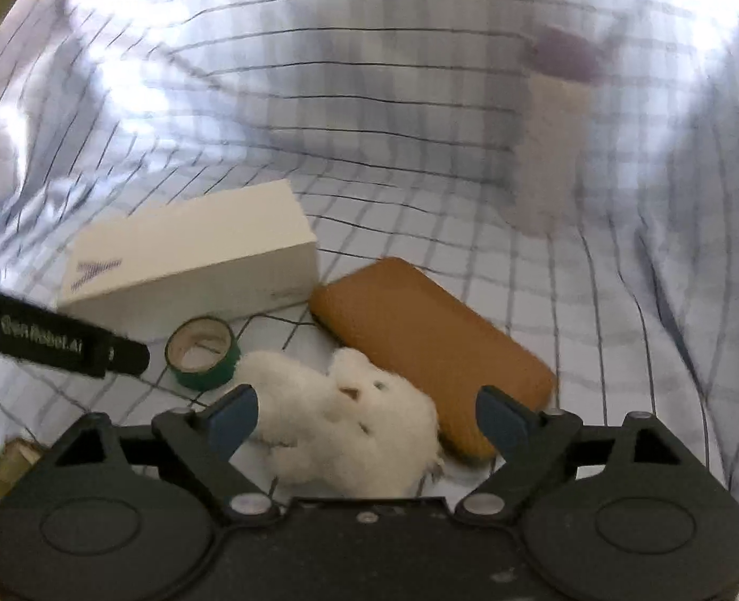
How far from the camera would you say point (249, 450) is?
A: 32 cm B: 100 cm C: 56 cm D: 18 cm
D
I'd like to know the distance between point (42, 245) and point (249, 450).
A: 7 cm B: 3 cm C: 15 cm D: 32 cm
D
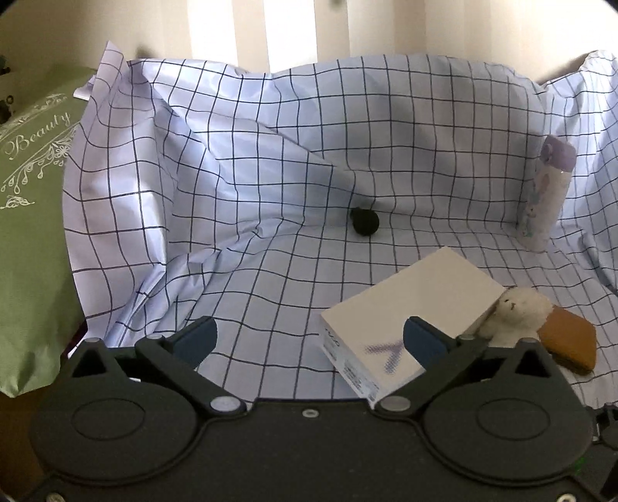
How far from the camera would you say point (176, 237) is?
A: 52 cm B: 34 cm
B
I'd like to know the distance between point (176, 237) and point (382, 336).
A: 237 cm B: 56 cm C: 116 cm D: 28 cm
D
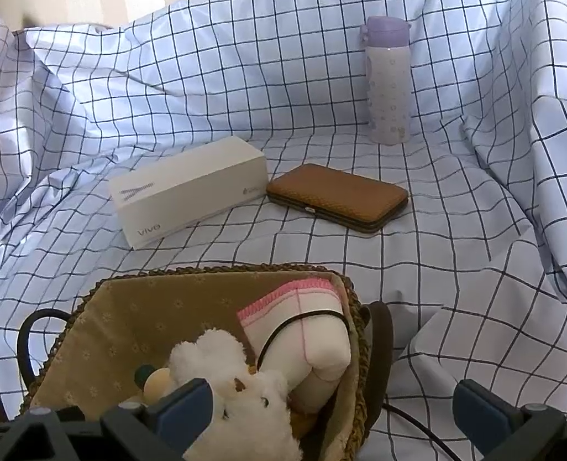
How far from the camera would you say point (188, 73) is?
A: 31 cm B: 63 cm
B
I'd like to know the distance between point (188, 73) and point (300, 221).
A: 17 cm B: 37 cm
B
